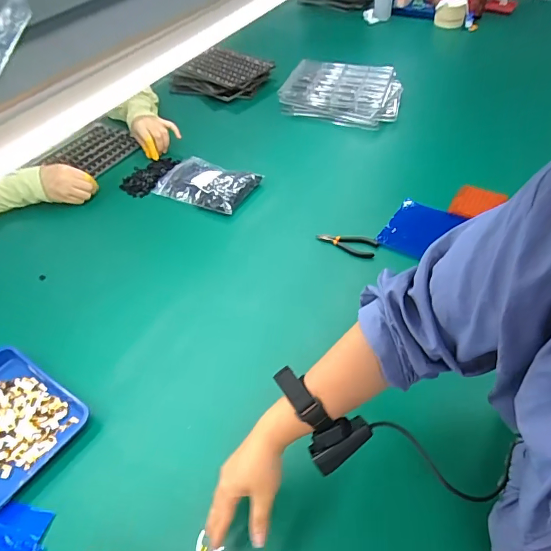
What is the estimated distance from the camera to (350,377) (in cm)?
39.9

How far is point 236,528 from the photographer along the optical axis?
18.05 inches

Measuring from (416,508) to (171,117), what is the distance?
3.115 feet

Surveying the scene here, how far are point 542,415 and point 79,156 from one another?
3.476 feet

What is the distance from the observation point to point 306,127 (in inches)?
41.80

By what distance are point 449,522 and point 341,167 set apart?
878 millimetres

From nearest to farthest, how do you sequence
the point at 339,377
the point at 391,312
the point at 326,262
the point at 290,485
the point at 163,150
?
the point at 391,312 < the point at 339,377 < the point at 290,485 < the point at 326,262 < the point at 163,150

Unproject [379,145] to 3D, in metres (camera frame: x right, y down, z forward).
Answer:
(0.282, -0.342, 1.083)

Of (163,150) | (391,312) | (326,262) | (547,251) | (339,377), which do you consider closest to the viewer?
(547,251)

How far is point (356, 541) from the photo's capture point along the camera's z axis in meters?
0.46

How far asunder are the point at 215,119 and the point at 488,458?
960 millimetres

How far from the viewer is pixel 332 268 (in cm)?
74.9

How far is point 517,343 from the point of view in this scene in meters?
0.25

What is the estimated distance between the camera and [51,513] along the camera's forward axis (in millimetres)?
502

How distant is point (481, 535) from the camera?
0.43 m

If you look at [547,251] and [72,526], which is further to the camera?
[72,526]

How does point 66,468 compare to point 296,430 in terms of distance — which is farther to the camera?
point 66,468

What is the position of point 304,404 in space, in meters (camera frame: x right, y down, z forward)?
(0.030, 0.132, 0.398)

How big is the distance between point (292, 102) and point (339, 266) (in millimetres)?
529

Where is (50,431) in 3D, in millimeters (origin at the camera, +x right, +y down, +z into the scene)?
(-304, 215, 567)

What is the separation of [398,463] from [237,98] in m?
0.98

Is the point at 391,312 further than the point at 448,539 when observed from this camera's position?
No

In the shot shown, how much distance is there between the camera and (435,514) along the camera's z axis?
457 mm
